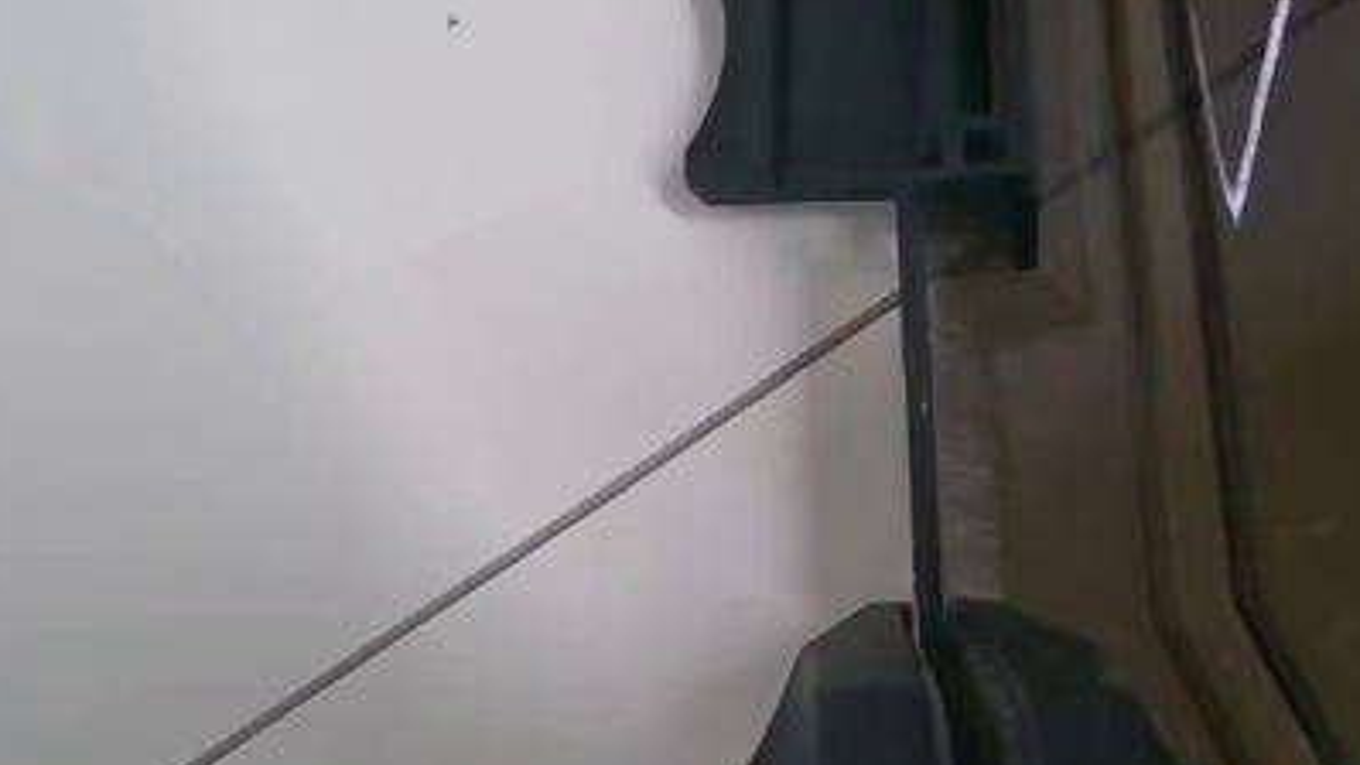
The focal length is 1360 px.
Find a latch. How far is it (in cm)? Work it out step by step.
Location: (855, 52)
Edge pixels: (722, 3), (1023, 3)
Size in pixels = 1023 − 722 = 301 px
Actual size ≈ 2.9 cm
Distance from the camera = focal length × actual size ÷ size in pixels = 1360 × 2.9 ÷ 301 = 13.1 cm
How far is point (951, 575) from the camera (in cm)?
11.0
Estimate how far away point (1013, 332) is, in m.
0.118
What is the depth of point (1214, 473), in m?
0.111
